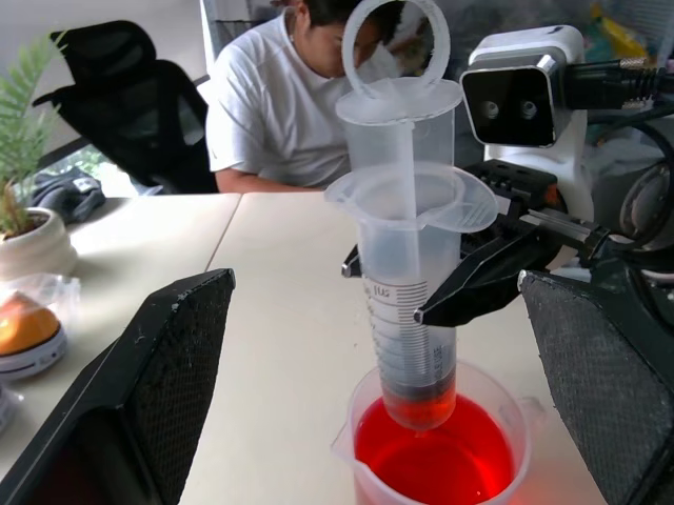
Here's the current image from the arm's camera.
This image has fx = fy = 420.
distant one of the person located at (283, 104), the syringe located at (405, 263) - The person.
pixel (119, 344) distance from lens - 6.6cm.
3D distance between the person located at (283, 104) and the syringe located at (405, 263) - 82.8cm.
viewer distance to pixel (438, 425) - 21.7cm.
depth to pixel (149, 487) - 6.3cm.
